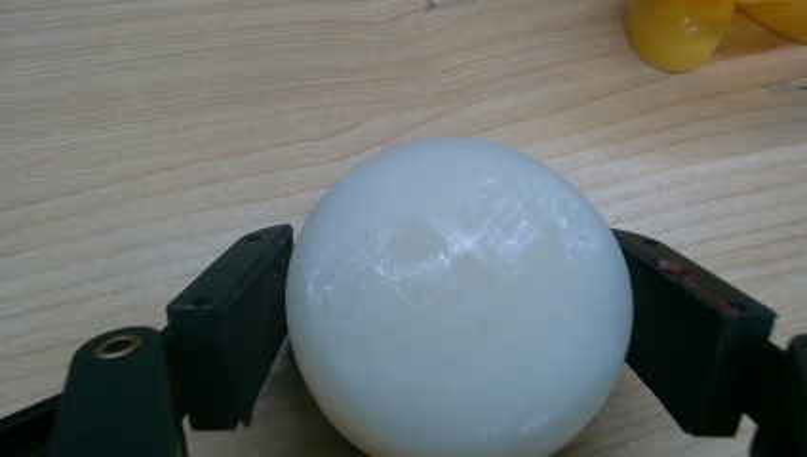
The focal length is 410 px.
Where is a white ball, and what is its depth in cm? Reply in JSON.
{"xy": [461, 309], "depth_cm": 6.9}
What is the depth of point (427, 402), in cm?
6.4
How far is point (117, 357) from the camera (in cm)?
5.9
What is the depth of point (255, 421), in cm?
9.6
